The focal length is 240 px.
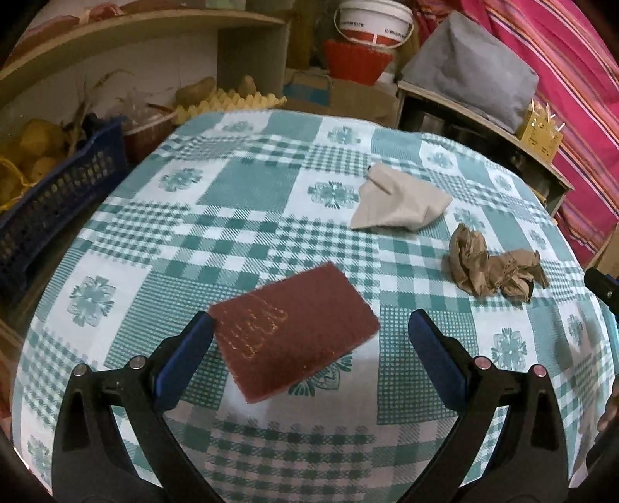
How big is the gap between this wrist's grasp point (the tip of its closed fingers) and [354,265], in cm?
5.3

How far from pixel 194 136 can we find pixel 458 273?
35.5 centimetres

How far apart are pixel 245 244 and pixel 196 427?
0.126m

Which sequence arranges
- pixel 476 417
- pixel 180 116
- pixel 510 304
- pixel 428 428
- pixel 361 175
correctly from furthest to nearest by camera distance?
pixel 180 116 > pixel 361 175 > pixel 510 304 > pixel 428 428 > pixel 476 417

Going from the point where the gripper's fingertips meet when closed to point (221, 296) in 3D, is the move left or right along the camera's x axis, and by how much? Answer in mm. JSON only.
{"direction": "left", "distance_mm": 54}

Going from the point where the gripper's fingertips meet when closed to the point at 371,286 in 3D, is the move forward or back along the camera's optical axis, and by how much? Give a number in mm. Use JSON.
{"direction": "forward", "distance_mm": 26}

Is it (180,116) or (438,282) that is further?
(180,116)

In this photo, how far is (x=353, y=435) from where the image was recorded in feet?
0.295

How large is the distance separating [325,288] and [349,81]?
2.139 feet

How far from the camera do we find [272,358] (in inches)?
4.24

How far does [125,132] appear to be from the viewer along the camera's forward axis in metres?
0.292

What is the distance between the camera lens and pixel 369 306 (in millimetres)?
138

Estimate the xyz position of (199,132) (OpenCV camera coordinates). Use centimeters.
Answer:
(-16.4, -16.8, 29.8)

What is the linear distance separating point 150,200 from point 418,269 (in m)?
0.247

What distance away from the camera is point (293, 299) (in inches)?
5.19

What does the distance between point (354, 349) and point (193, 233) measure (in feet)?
0.462

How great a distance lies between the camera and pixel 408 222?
0.575ft

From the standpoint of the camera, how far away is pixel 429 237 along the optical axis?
0.198 metres

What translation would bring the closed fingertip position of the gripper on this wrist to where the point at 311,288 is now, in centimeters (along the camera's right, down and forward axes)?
(0.1, -1.0, 0.9)

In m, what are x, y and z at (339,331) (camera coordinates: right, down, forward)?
(0.016, 0.046, 0.124)

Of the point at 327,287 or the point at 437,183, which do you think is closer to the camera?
the point at 327,287

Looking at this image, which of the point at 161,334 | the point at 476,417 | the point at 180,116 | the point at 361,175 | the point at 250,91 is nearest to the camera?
the point at 476,417

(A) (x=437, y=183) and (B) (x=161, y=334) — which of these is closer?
(B) (x=161, y=334)

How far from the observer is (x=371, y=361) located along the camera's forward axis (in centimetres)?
12.1

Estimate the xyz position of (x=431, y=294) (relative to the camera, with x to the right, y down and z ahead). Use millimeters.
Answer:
(89, 35, 156)

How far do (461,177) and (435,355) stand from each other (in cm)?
32.2

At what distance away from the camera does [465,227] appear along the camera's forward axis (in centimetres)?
14.3
